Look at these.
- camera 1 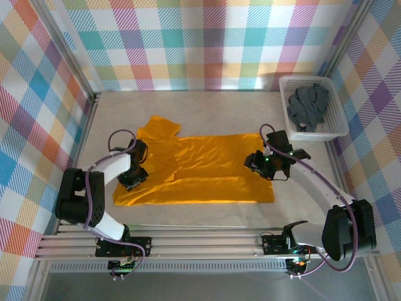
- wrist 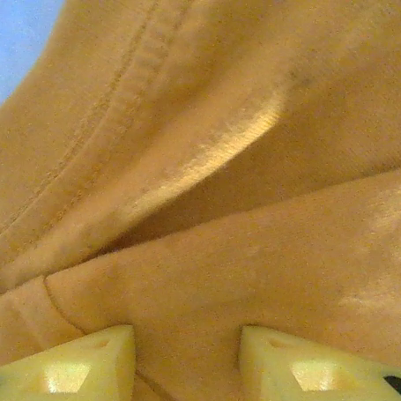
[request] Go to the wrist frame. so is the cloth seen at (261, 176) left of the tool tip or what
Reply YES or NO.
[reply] NO.
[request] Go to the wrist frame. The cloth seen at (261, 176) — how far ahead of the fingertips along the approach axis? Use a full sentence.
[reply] In the gripper's forward direction, the gap from the tips to the cloth seen at (261, 176) measures 0.3 inches.
